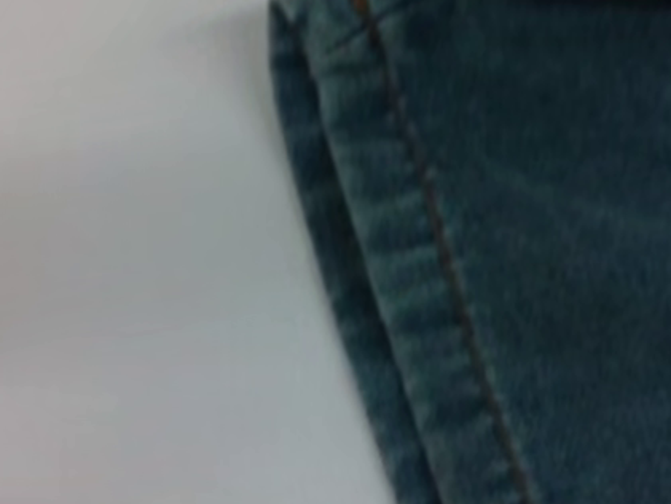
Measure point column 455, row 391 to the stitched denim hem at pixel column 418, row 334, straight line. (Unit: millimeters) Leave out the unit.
14
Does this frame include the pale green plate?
No.
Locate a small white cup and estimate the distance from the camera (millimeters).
Not in the image.
